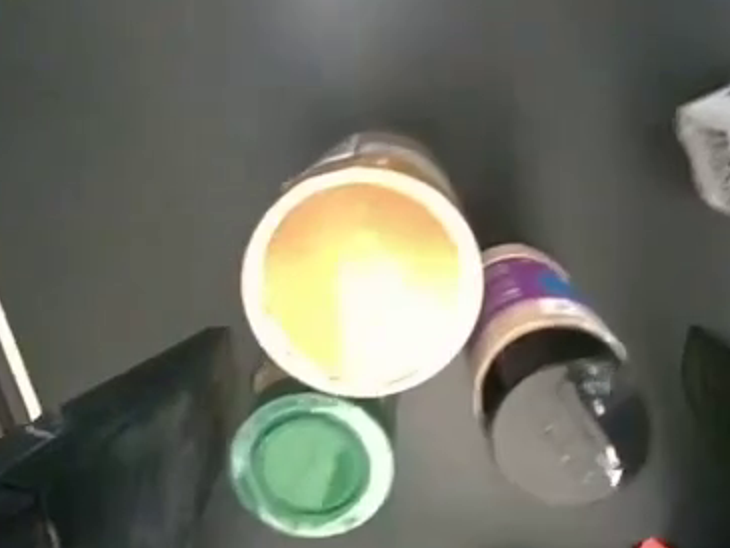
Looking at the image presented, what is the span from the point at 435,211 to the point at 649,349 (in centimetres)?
17.1

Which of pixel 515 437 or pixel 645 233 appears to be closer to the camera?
pixel 515 437

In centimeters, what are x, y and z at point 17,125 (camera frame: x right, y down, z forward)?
(-13.9, -6.0, 26.8)

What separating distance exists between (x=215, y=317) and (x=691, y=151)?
8.18 inches

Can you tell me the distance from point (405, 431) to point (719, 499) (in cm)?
15.2

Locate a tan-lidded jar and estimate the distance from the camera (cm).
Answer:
[359,285], 16.2 cm

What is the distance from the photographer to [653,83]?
24.5 centimetres

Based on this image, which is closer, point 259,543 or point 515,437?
point 515,437

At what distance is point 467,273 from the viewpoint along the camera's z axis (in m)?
0.159

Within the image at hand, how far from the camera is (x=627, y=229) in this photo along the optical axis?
10.33 inches

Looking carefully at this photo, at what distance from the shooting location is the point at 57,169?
27.2cm

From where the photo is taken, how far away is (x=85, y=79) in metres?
0.261

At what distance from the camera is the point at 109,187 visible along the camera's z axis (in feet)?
0.896

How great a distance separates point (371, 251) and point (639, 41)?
15.7 centimetres

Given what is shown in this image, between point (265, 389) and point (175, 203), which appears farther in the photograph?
point (175, 203)

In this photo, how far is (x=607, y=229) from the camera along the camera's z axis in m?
0.263

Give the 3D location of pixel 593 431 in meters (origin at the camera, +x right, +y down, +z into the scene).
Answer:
(0.060, 0.041, 0.168)

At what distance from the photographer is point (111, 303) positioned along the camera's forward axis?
0.289m
